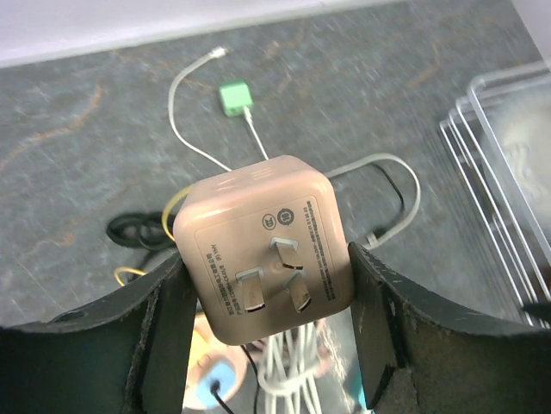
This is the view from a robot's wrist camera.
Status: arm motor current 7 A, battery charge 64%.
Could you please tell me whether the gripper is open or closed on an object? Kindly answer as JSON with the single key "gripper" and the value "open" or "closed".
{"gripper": "closed"}

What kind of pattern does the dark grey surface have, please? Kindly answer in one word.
Marbled

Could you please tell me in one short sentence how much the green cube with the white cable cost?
I'm sorry, but I can't tell its price from the photo.

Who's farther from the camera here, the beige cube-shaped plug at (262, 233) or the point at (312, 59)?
the point at (312, 59)

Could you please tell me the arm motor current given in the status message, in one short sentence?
The arm motor current is 7 A.

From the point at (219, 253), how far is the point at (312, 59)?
20.0 in

